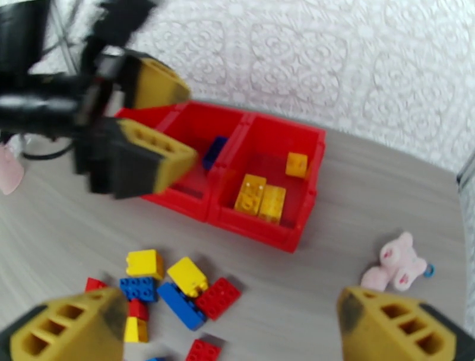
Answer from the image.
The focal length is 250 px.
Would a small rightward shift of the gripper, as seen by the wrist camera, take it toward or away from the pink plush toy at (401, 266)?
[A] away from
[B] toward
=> B
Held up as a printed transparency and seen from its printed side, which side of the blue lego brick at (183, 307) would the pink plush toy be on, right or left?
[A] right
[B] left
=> A
